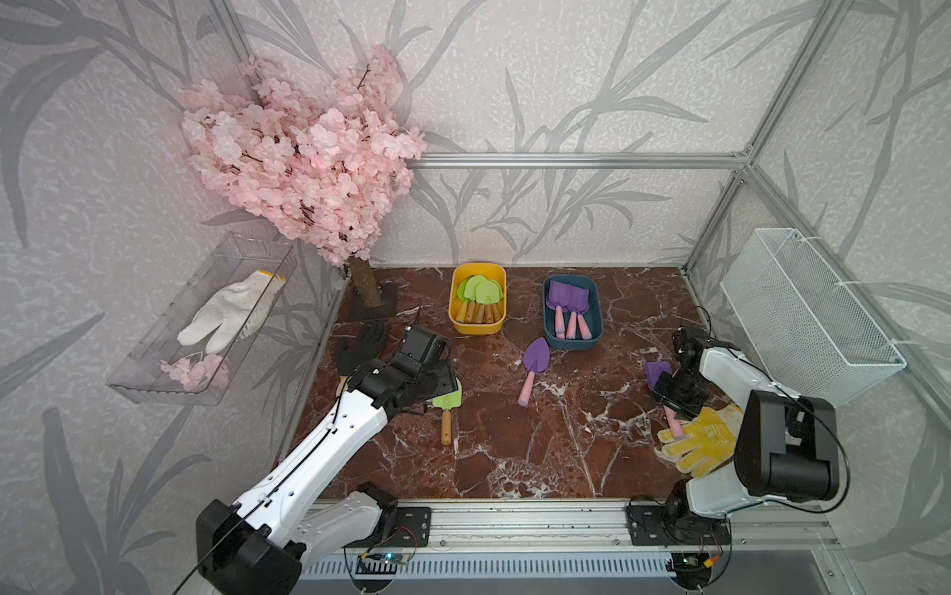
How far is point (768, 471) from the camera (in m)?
0.449
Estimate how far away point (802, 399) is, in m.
0.476
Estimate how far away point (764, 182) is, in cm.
91.0
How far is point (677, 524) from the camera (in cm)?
69.0
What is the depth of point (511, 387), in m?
0.955
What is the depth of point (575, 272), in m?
1.226
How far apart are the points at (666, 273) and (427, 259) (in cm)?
81.1
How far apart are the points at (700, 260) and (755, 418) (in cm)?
86.4
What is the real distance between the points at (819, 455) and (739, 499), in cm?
13.2
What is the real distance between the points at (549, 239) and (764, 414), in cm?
83.5
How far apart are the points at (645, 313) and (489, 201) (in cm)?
58.4
